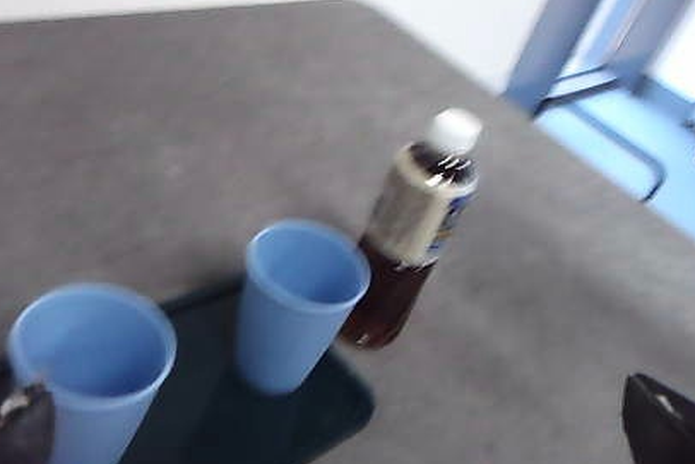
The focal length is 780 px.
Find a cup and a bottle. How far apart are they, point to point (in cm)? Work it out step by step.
Cup: at (95, 341), depth: about 45.9 cm
Bottle: at (428, 187), depth: about 54.7 cm
Difference across the image: about 22.7 cm
Depth difference = 54.7 - 45.9 = 8.8 cm
Straight-line distance = sqrt(difference across the image^2 + depth difference^2) = sqrt(22.7^2 + 8.8^2) = 24.3 cm
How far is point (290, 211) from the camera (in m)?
0.751
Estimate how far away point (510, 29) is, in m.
1.749
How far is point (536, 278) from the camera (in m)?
0.801
